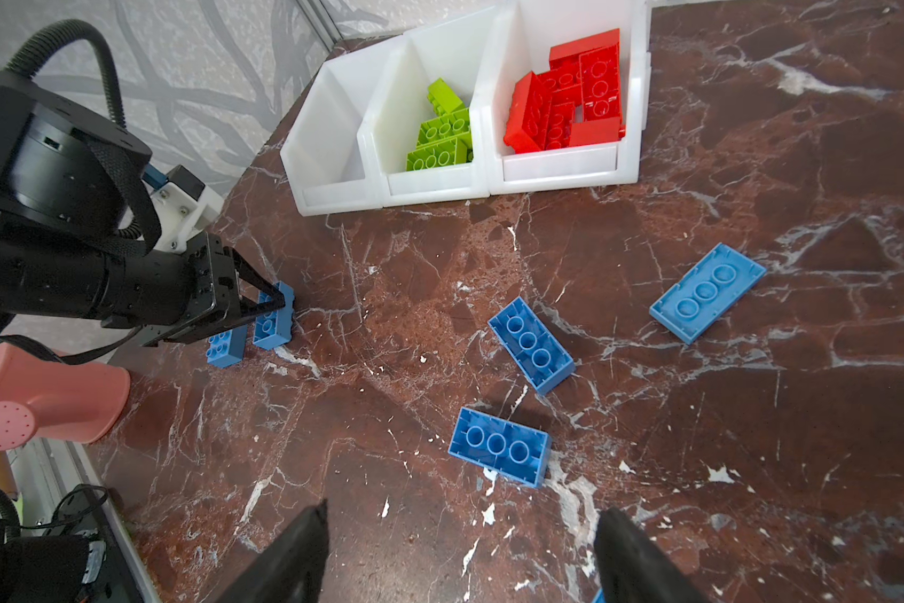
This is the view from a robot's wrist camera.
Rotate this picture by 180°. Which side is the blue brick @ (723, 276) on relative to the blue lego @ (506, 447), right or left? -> left
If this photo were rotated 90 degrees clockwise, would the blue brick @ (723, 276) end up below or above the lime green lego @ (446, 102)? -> below
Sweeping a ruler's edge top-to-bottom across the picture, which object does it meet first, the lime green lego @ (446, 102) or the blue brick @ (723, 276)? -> the lime green lego
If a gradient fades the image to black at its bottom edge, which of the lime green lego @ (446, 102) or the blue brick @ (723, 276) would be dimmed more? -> the blue brick
